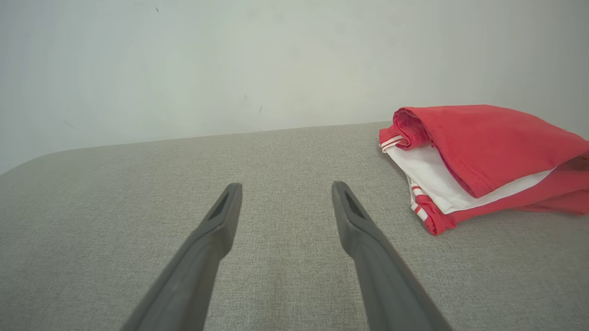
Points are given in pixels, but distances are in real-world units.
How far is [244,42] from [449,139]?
48.1 cm

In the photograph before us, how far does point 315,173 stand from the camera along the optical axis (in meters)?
0.302

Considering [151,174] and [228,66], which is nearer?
[151,174]

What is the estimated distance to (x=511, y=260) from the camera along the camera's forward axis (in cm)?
18.4

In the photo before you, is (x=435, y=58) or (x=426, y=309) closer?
(x=426, y=309)

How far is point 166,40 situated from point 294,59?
299 millimetres

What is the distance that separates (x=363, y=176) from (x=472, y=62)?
0.486 meters

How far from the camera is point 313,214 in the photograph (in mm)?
243

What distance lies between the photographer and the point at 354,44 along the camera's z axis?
507 mm

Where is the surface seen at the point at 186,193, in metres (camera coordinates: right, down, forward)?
(-0.140, 0.013, 0.293)

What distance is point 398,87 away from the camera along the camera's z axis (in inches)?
21.82

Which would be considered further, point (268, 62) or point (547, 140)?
point (268, 62)

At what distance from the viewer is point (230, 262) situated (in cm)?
20.7

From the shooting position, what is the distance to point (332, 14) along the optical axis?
1.570 ft

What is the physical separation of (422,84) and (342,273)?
0.552 m

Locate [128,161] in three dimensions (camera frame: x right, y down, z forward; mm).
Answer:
(-288, -39, 389)

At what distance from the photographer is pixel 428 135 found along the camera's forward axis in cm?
26.1
